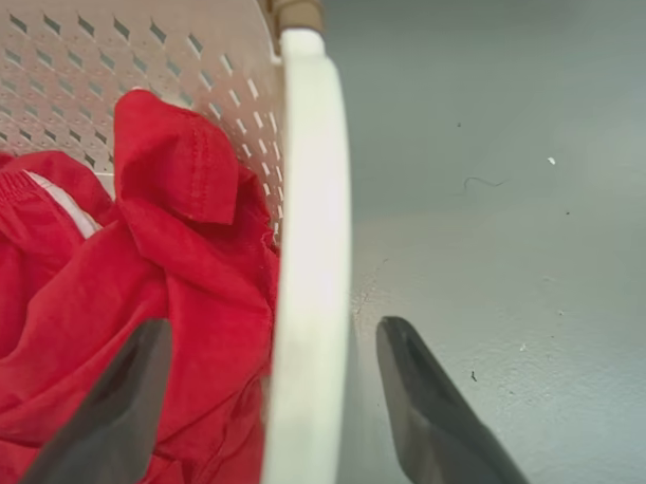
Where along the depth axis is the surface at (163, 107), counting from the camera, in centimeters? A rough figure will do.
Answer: 18
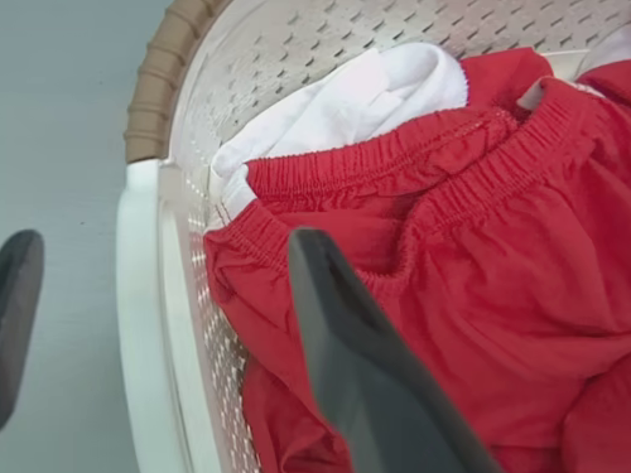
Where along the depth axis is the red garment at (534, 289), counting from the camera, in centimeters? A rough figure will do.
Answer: 25
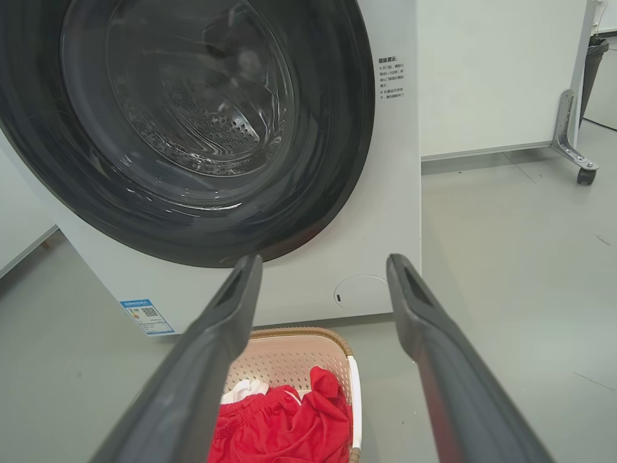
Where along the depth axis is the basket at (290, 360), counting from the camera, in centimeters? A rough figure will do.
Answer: 50
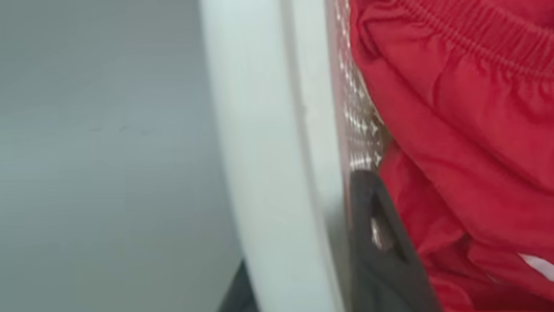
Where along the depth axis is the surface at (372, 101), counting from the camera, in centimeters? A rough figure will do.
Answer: 18
